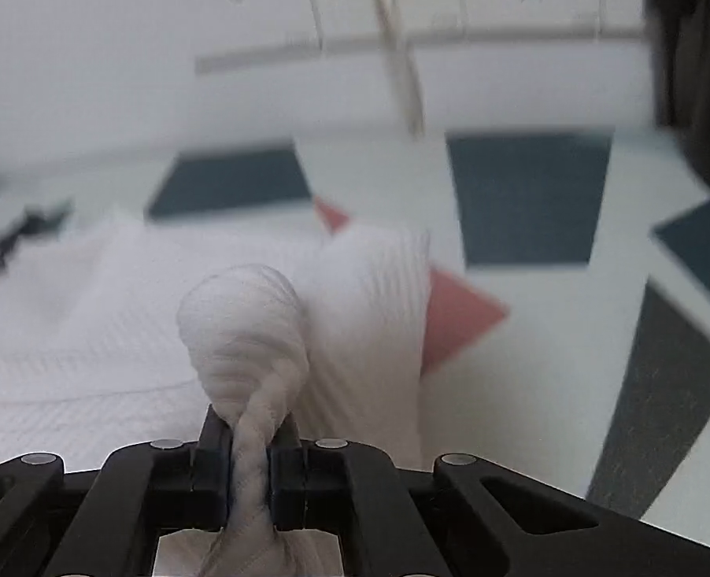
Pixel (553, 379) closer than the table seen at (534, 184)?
yes
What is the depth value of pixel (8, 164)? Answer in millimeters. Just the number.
412
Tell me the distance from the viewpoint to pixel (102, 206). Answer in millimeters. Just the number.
362
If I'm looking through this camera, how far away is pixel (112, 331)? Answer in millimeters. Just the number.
259
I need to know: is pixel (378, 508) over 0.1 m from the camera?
no
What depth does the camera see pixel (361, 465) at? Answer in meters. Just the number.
0.092
